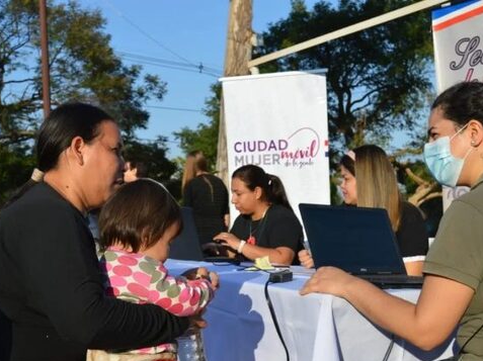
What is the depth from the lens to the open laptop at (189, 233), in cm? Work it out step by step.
Opposite edges: (186, 207), (186, 260)
Real span across the line of sight ≈ 27.6 cm
Span in pixels = 260 - 207 = 53 px
Focal length ≈ 740 px
Distance = focal length * real span / span in pixels = 740 * 27.6 / 53 = 385.4 cm
